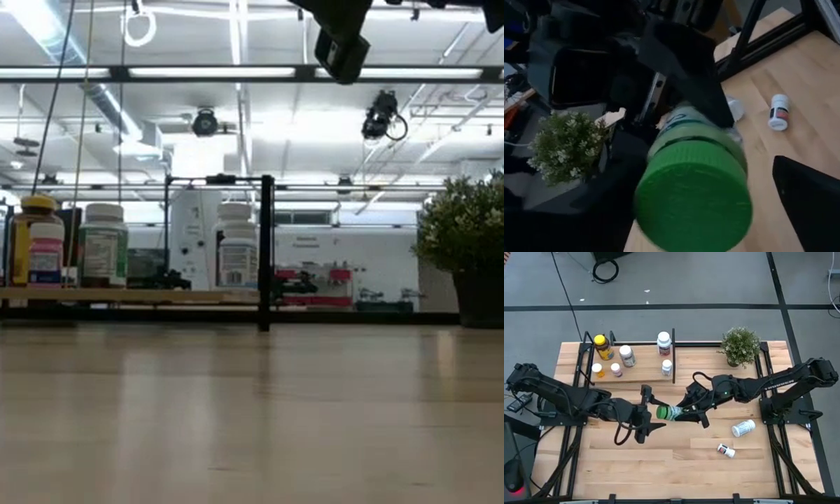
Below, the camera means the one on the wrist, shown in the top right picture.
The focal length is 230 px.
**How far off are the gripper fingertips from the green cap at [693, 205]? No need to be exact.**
3 centimeters

